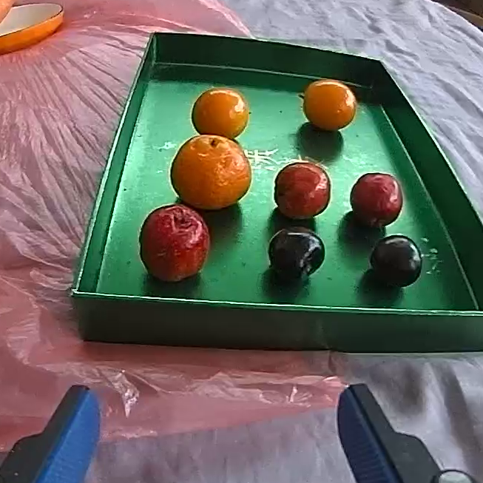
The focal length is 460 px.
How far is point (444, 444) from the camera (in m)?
0.173
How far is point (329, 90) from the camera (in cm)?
31.5
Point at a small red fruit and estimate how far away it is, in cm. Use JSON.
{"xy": [303, 183], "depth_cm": 25.0}
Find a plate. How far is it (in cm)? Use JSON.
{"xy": [36, 26], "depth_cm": 42.6}
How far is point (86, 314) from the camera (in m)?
0.188
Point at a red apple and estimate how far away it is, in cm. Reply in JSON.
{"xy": [176, 240], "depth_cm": 20.9}
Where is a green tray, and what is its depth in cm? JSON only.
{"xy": [139, 316], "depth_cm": 18.9}
